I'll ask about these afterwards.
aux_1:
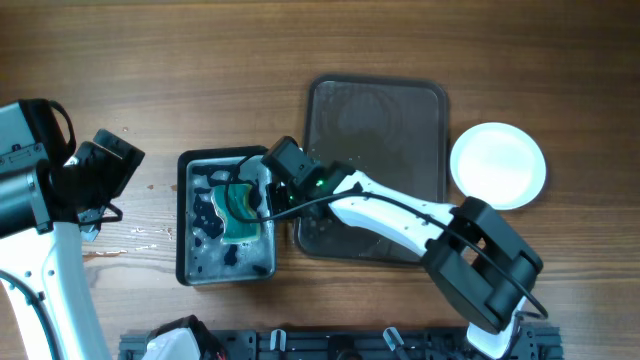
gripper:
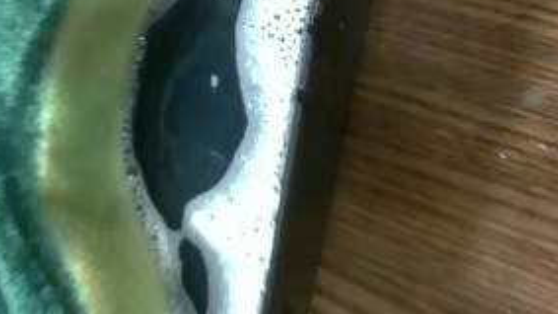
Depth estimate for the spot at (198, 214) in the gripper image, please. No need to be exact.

Roughly 134 mm.

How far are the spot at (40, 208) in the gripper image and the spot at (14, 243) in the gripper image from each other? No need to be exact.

approx 8 mm

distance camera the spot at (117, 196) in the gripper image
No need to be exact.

Estimated at 133 mm.

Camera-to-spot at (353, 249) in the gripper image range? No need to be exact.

Somewhere near 124 mm.

